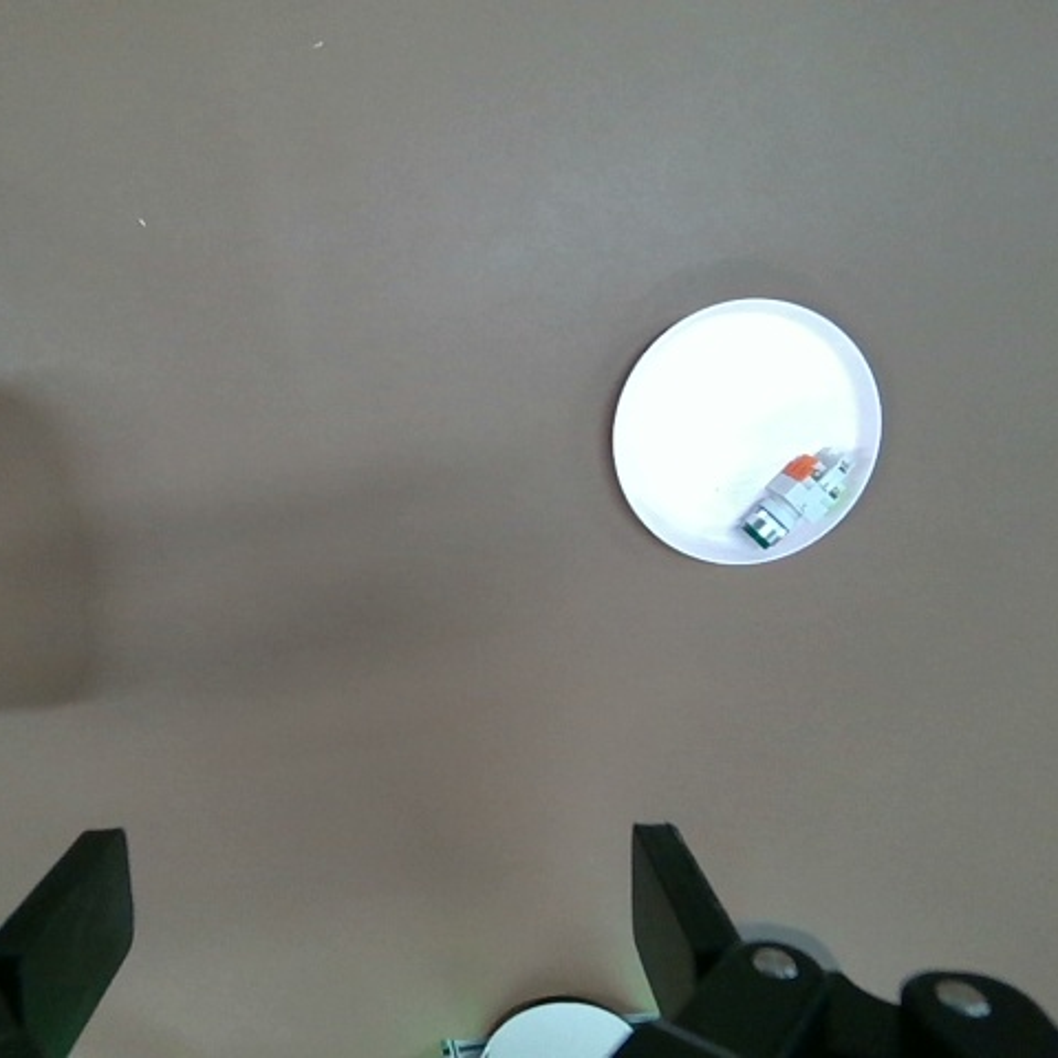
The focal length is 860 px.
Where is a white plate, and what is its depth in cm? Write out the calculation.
Position in the image: (752, 384)
Edge pixels: (613, 432), (880, 432)
Size in pixels = 880 - 613 = 267 px
Actual size ≈ 18.6 cm
Distance = focal length × actual size / size in pixels = 860 × 18.6 / 267 = 59.9 cm
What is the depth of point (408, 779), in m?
0.677
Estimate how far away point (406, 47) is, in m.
0.558
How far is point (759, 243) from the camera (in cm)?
58.0
